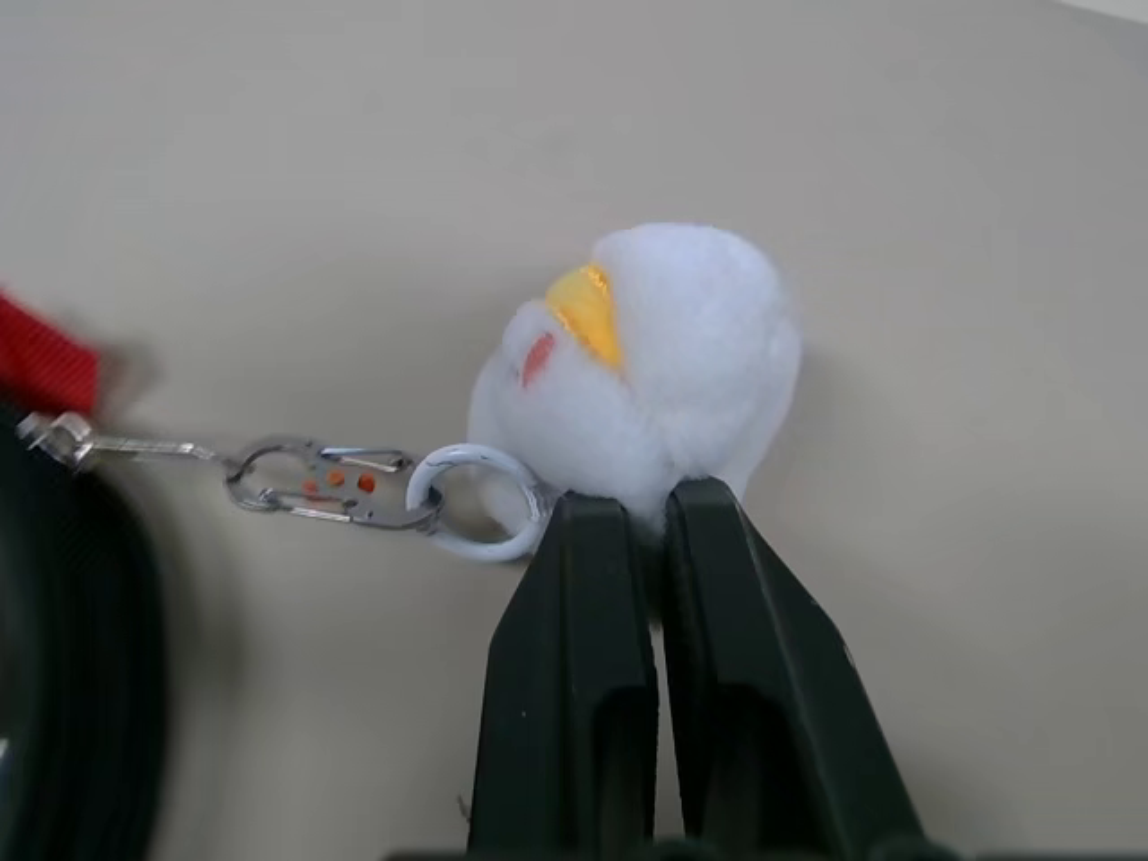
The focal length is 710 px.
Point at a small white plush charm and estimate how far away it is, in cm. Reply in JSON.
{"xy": [628, 384], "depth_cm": 9.0}
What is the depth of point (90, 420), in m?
0.125
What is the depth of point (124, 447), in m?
0.123
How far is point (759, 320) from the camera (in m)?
0.095
